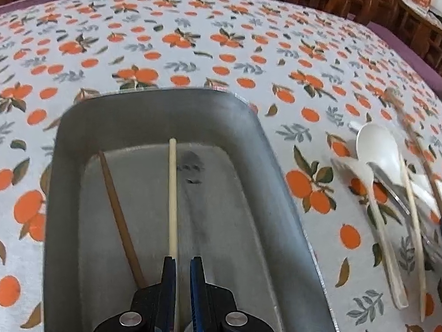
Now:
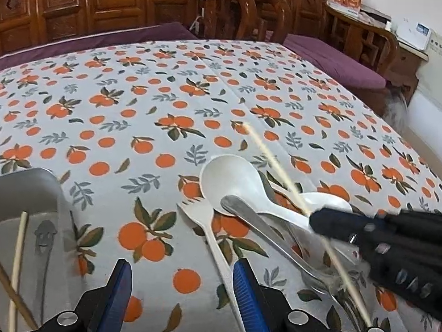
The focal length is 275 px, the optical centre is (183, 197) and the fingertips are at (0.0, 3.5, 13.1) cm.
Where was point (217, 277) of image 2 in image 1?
[372, 237]
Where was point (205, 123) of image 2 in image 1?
[333, 87]
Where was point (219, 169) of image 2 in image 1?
[369, 135]
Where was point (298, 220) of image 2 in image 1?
[425, 197]
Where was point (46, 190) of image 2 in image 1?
[206, 115]
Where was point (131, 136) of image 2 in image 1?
[270, 83]
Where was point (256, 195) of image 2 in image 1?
[394, 167]
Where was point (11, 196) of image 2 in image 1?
[156, 116]
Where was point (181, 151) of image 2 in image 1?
[321, 109]
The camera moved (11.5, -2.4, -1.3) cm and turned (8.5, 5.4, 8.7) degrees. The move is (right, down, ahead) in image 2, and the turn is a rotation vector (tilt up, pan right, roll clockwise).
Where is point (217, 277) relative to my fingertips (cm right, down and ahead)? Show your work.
Match in image 1: (372, 237)
Lens distortion: too large to triangulate
Depth ≈ 20.6 cm
Right of the camera ≈ 2.7 cm
Down from the camera ≈ 6.3 cm
From the fingertips = (right, down, depth) - fingertips = (2.7, 6.3, 20.6) - (0.0, 3.5, 13.1) = (2.7, 2.8, 7.5) cm
If I closed now, would that point be between the fingertips? no
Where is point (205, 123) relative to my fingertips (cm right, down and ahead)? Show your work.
Match in image 1: (333, 87)
Lens distortion: too large to triangulate
Depth ≈ 34.7 cm
Right of the camera ≈ 2.8 cm
Down from the camera ≈ -9.6 cm
From the fingertips = (right, down, depth) - fingertips = (2.8, -9.6, 34.7) - (0.0, 3.5, 13.1) = (2.8, -13.1, 21.6) cm
If I closed now, would that point be between the fingertips? no
